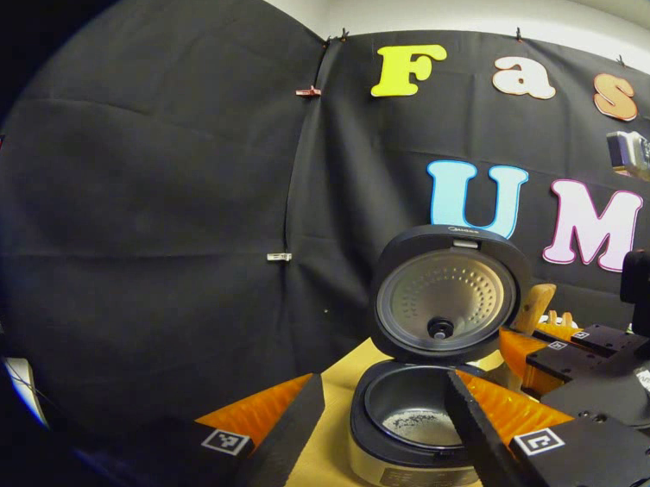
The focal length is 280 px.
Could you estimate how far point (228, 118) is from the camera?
2.506ft

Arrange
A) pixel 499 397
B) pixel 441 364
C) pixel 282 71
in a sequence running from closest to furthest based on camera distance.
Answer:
pixel 499 397 → pixel 441 364 → pixel 282 71

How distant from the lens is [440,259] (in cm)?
33.3

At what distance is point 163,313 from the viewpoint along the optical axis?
678 millimetres

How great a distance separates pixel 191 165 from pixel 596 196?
126.3 centimetres

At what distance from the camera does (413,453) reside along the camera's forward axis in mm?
204

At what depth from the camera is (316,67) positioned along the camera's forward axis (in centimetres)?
100.8

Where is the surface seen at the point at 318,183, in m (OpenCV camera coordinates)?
(-0.029, -0.264, 1.045)

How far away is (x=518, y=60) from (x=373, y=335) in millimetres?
1180

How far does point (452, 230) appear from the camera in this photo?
1.027ft

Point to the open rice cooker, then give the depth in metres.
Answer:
(415, 418), 0.353 metres

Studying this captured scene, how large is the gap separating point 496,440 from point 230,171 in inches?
35.74

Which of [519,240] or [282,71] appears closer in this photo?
[519,240]

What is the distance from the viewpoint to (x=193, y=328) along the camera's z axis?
0.761 m

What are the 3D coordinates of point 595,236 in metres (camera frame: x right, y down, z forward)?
(0.846, -0.033, 0.560)

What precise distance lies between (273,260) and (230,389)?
0.581 metres

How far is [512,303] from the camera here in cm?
32.2

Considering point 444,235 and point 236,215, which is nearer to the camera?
point 444,235
